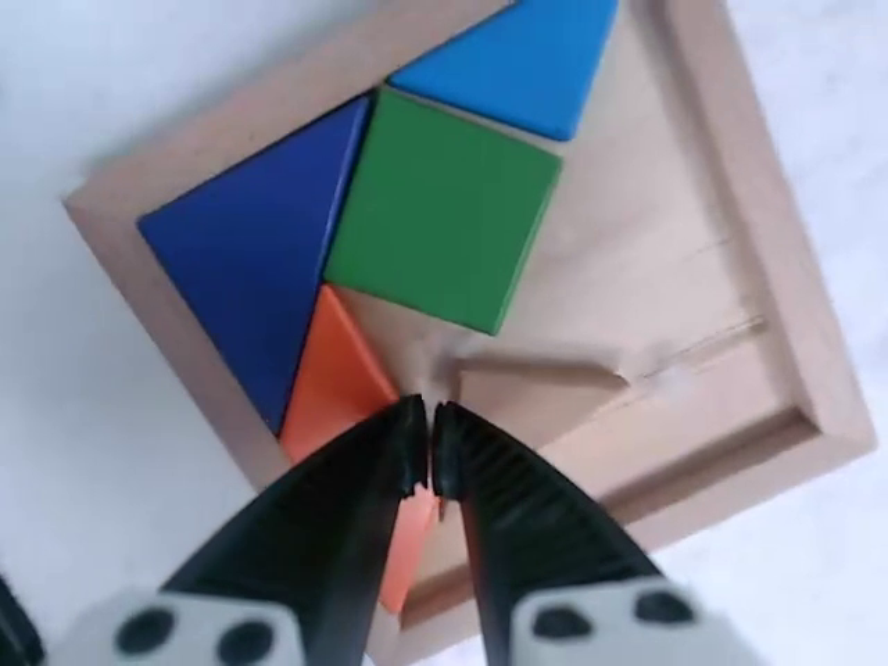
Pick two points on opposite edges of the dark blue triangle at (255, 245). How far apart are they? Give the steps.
Physical size: about 3.3 cm
Edges: (149, 215), (324, 265)
Apparent size = sqrt((324 - 149)^2 + (265 - 215)^2) = 182 px
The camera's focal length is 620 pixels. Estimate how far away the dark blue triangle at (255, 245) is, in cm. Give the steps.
Depth = focal length * physical size / apparent size = 620 * 3.3 / 182 = 11.2 cm
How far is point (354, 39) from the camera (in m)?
0.111
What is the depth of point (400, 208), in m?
0.114
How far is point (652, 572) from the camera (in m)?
0.083
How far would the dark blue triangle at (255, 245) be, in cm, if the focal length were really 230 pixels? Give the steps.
Depth = focal length * physical size / apparent size = 230 * 3.3 / 182 = 4.2 cm
